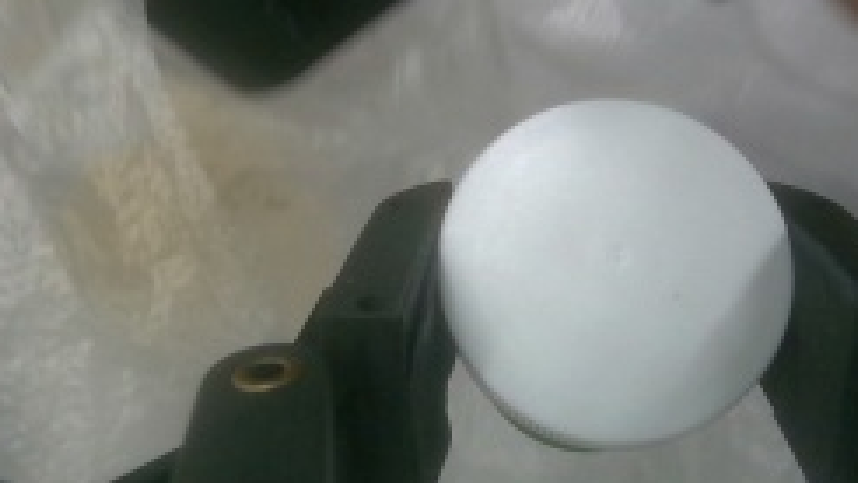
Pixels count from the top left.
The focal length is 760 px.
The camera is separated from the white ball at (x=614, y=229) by 8 cm.
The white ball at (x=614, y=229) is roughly 4 cm across.
